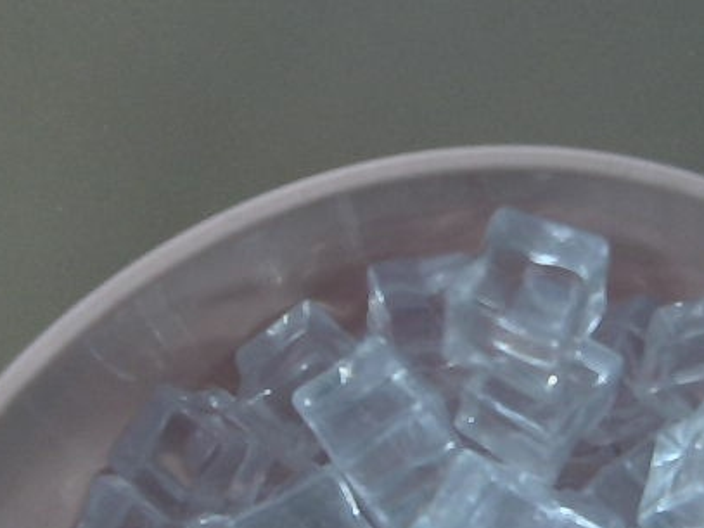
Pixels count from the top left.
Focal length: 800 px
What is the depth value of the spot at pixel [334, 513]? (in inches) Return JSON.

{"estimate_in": 5.8}

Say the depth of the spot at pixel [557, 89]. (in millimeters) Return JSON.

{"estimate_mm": 226}

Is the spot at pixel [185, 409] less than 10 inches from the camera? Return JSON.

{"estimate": true}

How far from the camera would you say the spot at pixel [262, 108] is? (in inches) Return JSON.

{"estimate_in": 8.6}

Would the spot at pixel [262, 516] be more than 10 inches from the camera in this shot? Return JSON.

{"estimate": false}

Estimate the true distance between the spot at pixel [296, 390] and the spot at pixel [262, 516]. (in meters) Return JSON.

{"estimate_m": 0.024}

